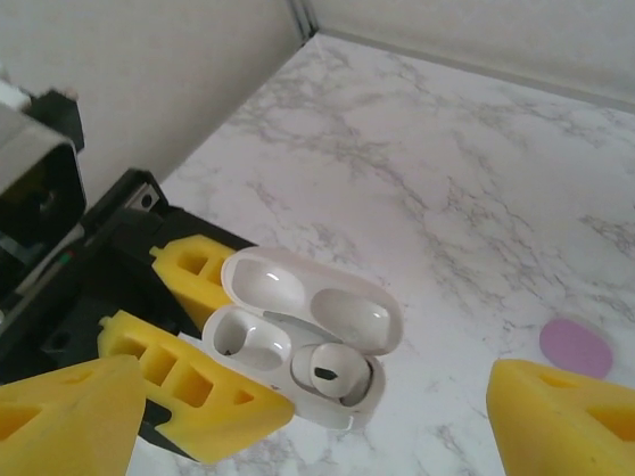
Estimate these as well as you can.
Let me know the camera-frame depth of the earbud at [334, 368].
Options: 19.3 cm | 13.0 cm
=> 13.0 cm
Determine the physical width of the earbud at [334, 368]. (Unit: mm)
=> 15 mm.
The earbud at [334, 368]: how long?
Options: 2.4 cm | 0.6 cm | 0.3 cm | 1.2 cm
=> 2.4 cm
